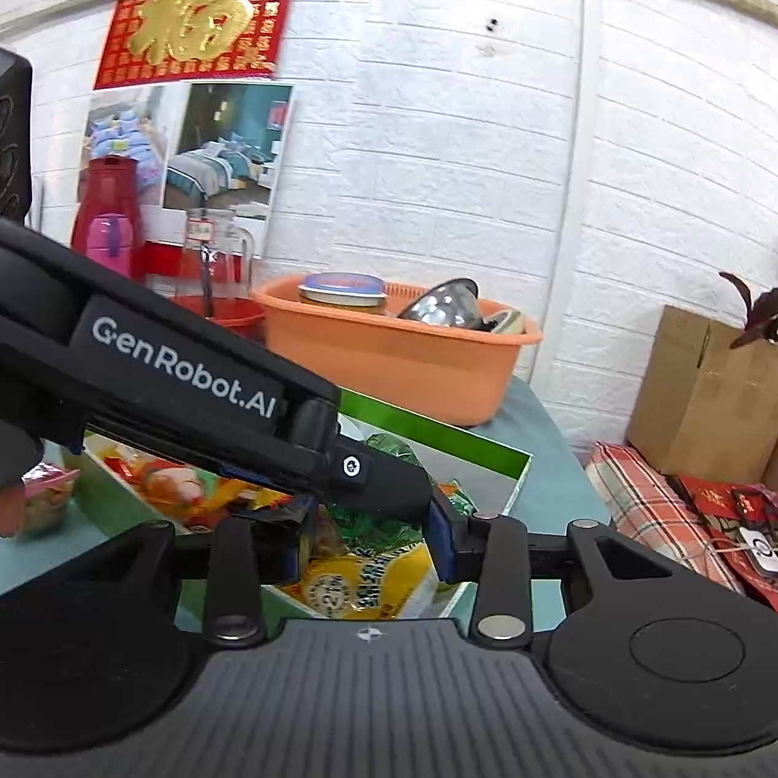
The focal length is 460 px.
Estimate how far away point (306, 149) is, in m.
0.62
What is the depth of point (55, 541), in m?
0.24
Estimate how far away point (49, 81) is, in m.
0.58
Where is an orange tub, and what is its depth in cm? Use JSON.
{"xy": [451, 376], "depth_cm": 45.3}
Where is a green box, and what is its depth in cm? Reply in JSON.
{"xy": [492, 470], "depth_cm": 32.1}
